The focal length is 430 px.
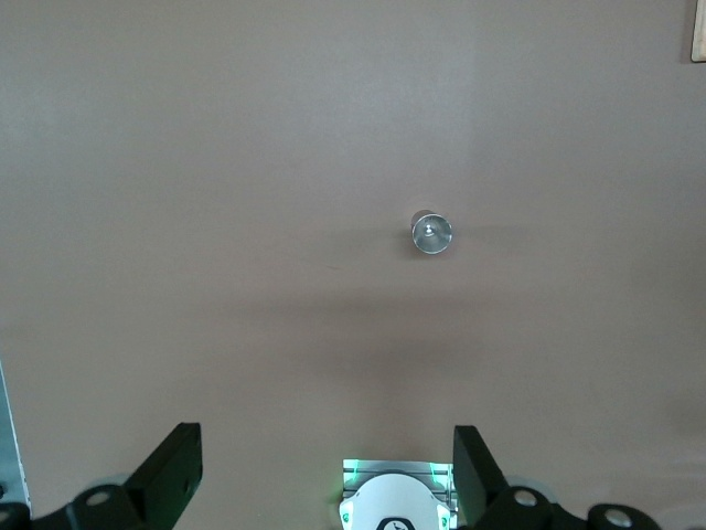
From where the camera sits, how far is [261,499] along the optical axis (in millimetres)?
755

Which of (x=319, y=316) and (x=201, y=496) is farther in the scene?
(x=201, y=496)

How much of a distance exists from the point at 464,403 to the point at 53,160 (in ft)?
2.433

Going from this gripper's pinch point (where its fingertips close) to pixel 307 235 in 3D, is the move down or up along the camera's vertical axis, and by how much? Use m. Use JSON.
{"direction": "up", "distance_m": 0.114}

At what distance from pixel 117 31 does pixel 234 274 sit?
377mm

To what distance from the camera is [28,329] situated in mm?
706

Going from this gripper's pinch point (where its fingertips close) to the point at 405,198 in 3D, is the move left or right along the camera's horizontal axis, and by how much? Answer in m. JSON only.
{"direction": "right", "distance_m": 0.081}

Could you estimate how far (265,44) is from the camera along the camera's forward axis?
23.11 inches

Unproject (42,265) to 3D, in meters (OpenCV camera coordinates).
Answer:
(-0.504, -0.007, 0.679)

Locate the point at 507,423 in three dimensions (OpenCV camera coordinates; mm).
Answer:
(247, 251, 695)

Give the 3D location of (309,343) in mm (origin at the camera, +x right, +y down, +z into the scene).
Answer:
(-76, 118, 683)

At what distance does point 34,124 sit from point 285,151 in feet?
1.238

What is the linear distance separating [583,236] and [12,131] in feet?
2.818

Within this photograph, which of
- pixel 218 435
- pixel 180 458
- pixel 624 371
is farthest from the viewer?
pixel 218 435

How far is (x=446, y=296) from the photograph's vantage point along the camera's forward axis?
0.653 m

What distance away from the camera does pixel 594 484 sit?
2.332 feet

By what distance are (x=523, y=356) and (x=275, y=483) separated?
0.476 metres

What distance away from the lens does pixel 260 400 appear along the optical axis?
710mm

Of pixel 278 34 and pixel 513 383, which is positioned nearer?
pixel 278 34

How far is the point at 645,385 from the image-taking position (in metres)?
0.667

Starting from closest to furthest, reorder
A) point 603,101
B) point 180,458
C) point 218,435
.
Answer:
point 180,458 → point 603,101 → point 218,435

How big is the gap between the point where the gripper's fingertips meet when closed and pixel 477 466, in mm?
63

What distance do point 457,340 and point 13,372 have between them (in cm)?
74.9

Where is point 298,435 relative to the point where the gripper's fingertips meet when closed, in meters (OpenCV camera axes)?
(-0.089, 0.218, 0.557)

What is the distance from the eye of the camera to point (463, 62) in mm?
578

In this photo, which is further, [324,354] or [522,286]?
[324,354]

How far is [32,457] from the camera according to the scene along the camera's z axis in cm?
76.2
